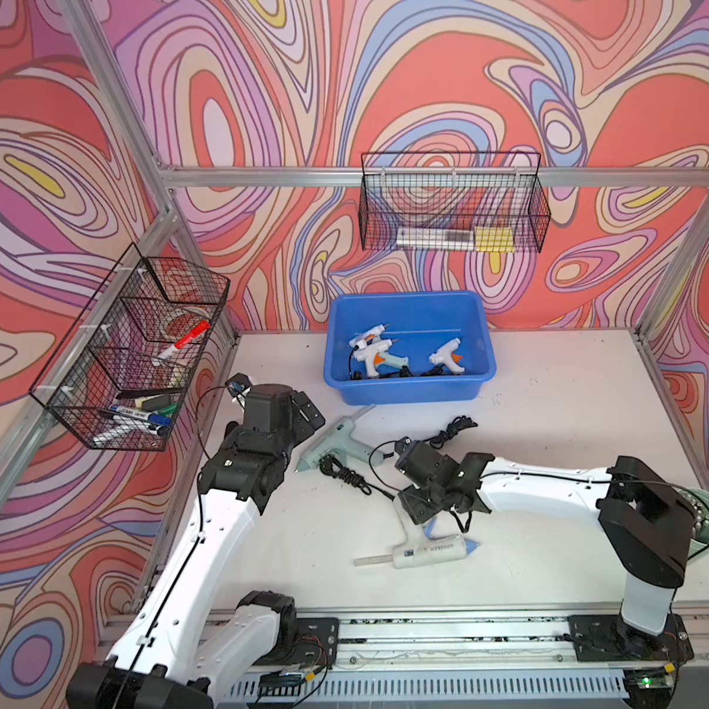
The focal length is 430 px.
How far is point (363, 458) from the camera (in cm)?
95.4
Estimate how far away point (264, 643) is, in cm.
61.0
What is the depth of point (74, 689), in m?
0.371
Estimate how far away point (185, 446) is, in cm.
103.7
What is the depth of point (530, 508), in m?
0.560
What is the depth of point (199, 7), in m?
0.717
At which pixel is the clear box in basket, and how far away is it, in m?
(407, 239), 0.838 m
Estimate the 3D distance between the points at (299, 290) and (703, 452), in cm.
108.6
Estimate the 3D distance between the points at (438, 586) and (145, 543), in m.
0.596
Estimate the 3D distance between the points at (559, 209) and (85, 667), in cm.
107.7
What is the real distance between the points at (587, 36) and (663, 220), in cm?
44.0
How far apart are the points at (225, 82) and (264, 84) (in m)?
0.071
